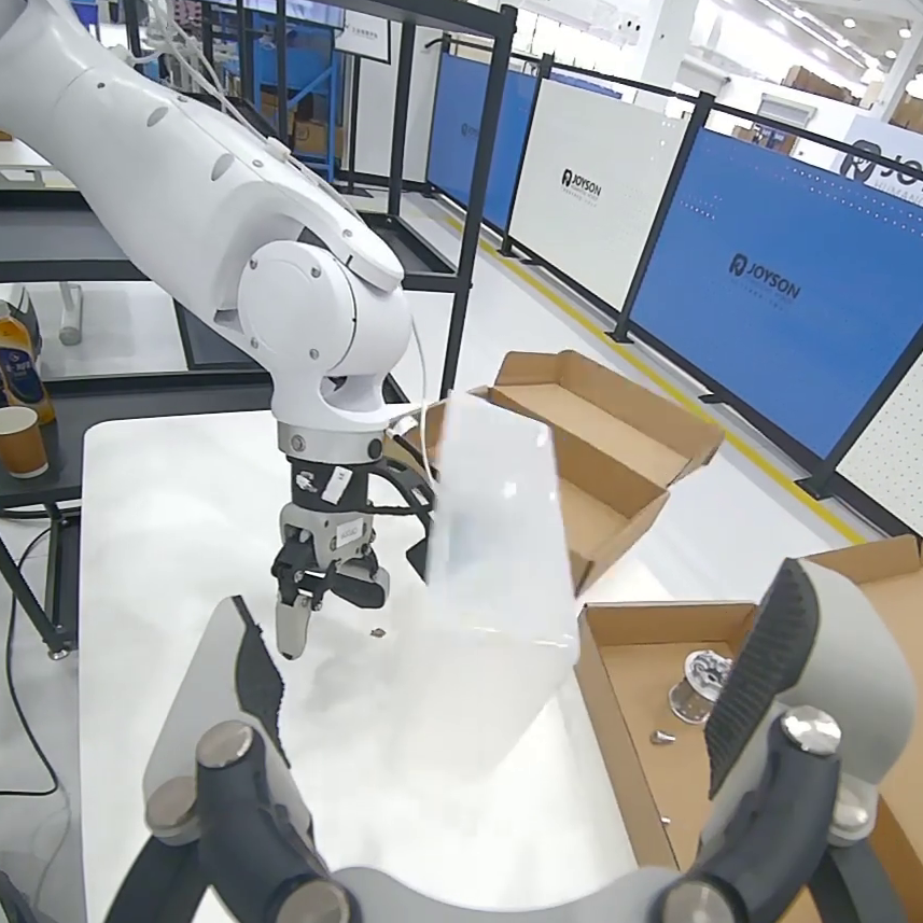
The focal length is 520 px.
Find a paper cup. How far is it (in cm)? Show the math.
Location: (8, 438)
Opposite edges: (5, 407), (21, 478)
Apparent size = sqrt((21 - 5)**2 + (478 - 407)**2) = 73 px
Physical size ~ 11.3 cm
Distance = focal length * physical size / apparent size = 520 * 11.3 / 73 = 80.5 cm
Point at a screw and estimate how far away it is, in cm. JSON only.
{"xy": [657, 733], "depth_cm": 47.4}
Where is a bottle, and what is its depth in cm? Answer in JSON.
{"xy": [13, 359], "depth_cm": 80.4}
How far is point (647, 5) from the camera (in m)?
3.866
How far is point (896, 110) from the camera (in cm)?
388.9
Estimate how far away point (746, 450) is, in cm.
215.0
